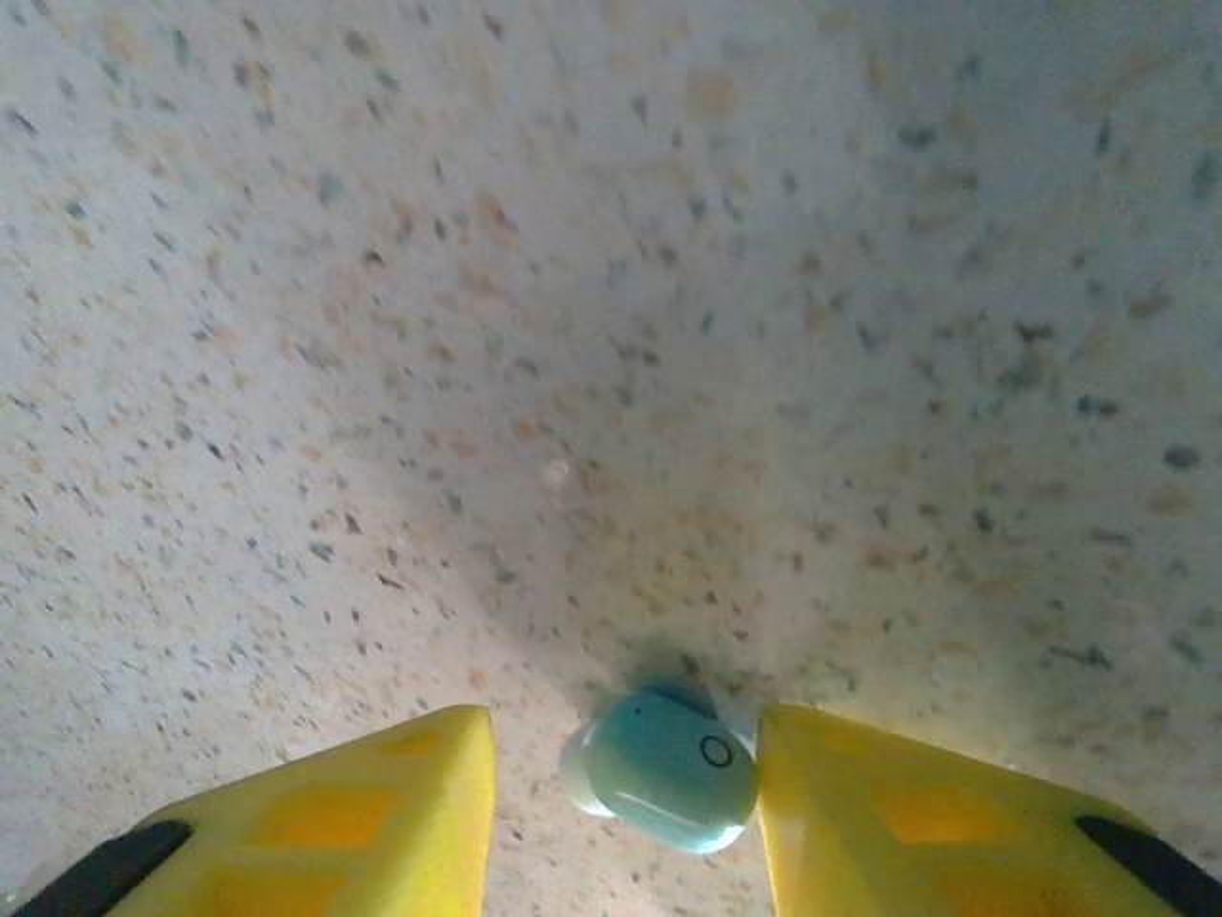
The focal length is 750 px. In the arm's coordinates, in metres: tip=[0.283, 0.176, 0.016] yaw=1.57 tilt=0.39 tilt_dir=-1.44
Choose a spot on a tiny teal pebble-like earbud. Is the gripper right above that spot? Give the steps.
Tiny teal pebble-like earbud: pixel (659, 765)
Spot straight below the gripper: (624, 743)
Gap right in the image ≈ 0.006 m
Gap up in the image ≈ 0.003 m
Image right, in the arm's axes = (cos(yaw), sin(yaw)) = (cos(1.57), sin(1.57)) = (0.001, 1.000)
Image up, in the arm's axes = (-sin(yaw), cos(yaw)) = (-1.000, 0.001)
Move = gap right × image right + gap up × image up = 0.006 × (0.001, 1.000) + 0.003 × (-1.000, 0.001) = (-0.003, 0.006) m
New position = tip + move = (0.283, 0.176) + (-0.003, 0.006) = (0.280, 0.182) m
Length of the move = √((-0.003)² + 0.006²) = 0.007 m
Lined up (within 0.02 m)? 0.007 < 0.02, so yes
